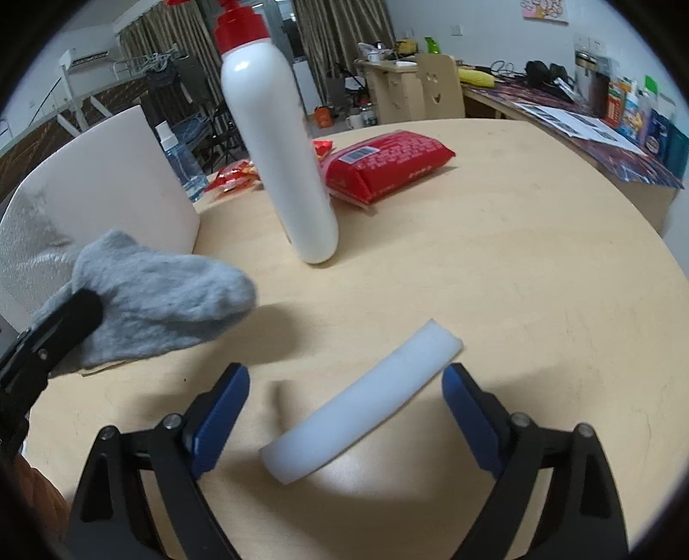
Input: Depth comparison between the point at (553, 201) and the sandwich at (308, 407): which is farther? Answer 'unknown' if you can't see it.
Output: unknown
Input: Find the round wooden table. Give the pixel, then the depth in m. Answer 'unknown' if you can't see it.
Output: (538, 280), 0.129 m
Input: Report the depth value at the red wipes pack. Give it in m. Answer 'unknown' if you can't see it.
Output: 0.185 m
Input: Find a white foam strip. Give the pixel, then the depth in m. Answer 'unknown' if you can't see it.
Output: (366, 401), 0.106 m
